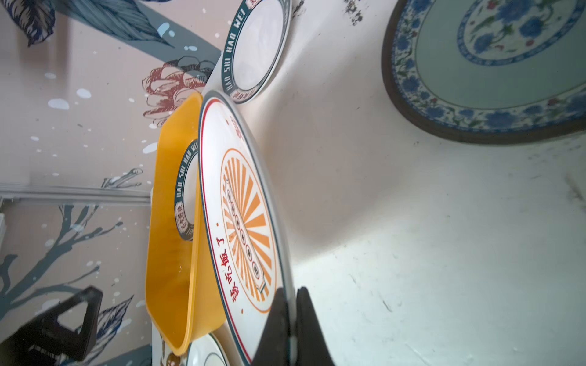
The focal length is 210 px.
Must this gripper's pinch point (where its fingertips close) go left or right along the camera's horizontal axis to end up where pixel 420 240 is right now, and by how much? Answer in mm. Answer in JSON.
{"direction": "right", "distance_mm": 96}

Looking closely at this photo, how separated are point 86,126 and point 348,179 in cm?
65.7

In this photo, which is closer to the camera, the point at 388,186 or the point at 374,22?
the point at 388,186

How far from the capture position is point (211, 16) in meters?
0.393

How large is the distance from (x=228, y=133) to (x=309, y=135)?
110mm

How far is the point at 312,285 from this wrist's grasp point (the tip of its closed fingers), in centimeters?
13.6

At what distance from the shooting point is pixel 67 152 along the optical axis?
55.3 cm

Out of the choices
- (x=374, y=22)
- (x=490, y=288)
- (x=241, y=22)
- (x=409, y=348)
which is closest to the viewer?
(x=490, y=288)

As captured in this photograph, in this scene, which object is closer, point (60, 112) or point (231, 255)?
point (231, 255)

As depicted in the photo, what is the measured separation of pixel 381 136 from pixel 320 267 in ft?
0.436

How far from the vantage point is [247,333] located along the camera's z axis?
0.504 feet

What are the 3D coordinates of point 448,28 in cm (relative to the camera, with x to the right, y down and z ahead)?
(11.4, -10.4, 15.0)

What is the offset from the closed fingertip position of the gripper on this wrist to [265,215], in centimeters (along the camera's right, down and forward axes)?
(-1.4, -3.2, 1.9)

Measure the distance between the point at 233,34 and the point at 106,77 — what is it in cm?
29.5

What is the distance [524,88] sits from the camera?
0.121 m

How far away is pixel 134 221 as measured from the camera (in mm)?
755

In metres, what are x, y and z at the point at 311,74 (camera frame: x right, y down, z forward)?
(0.022, -0.117, 0.244)

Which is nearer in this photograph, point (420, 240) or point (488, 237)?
point (488, 237)

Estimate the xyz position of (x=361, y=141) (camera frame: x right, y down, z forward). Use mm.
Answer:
(64, -33, 192)

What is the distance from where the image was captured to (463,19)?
0.144m

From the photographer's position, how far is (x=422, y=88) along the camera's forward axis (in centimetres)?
15.6

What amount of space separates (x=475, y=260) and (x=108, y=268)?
2.962 feet

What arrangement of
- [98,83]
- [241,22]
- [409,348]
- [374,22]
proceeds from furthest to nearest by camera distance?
[98,83] > [241,22] > [374,22] > [409,348]

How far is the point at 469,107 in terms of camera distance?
0.137 meters

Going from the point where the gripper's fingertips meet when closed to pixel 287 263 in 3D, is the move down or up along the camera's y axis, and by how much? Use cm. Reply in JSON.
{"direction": "up", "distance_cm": 1.9}

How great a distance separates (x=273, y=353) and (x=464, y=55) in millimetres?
197

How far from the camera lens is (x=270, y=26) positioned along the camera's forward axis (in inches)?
12.05
